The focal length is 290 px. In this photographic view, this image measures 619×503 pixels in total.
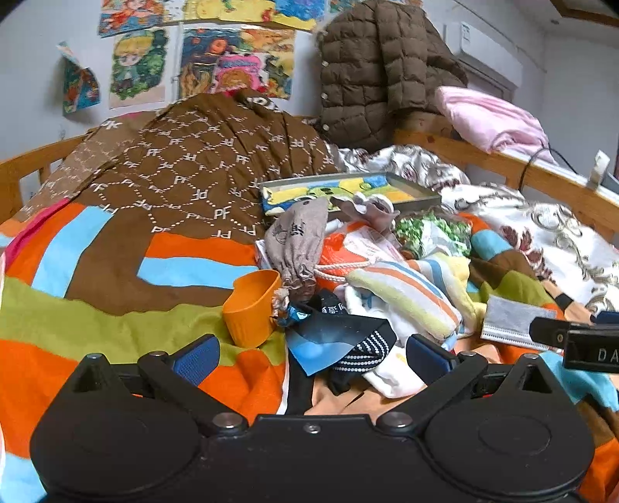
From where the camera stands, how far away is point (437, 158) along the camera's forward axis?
29.36 inches

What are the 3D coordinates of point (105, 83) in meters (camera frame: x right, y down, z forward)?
(-0.915, -0.801, 0.831)

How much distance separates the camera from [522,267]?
36.2 cm

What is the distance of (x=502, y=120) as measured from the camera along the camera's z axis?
0.61 metres

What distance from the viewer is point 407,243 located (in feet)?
1.46

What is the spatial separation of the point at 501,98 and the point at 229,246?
2.48 meters

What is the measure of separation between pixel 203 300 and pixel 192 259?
9.9cm

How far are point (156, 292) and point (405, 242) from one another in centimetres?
37.5

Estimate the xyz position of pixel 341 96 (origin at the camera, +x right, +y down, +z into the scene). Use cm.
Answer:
(10.6, -64.1, 96.4)

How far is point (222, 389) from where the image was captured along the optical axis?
20.0 centimetres

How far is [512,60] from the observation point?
1354 mm

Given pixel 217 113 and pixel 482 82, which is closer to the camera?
pixel 217 113

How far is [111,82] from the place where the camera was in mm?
844

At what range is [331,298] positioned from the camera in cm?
26.8

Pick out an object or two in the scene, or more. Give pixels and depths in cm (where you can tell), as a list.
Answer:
- brown patterned quilt [186,170]: 60.4 cm
- brown jacket [379,74]: 86.6 cm
- orange cup [252,306]
- grey drawstring pouch [298,244]: 34.6 cm
- striped bedspread [77,302]: 21.2 cm
- grey face mask [511,317]: 26.0 cm

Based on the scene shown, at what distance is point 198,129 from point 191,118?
0.08 m

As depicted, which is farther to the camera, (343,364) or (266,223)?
(266,223)

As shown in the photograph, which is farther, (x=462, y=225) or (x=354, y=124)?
(x=354, y=124)
